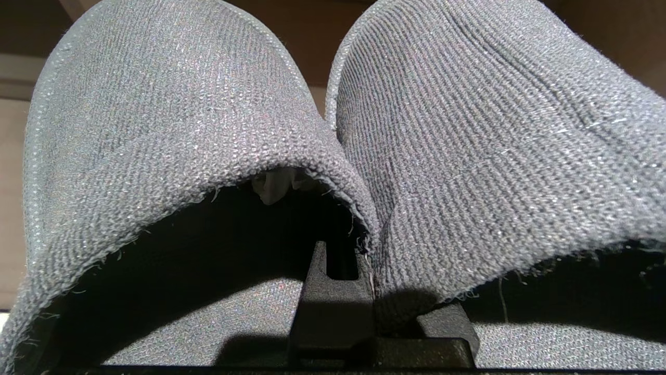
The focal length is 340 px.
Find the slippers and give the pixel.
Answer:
[333,136]

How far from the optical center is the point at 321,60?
2.933 feet

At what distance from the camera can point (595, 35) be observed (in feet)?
2.917

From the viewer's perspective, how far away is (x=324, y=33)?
91.2 cm
